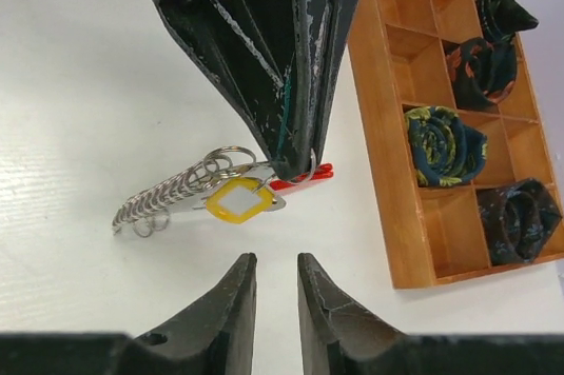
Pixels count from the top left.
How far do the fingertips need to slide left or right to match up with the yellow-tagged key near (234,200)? Left: 20 mm
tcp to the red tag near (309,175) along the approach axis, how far 29 mm
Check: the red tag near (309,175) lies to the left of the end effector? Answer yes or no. No
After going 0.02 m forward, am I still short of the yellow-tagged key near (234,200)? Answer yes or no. Yes
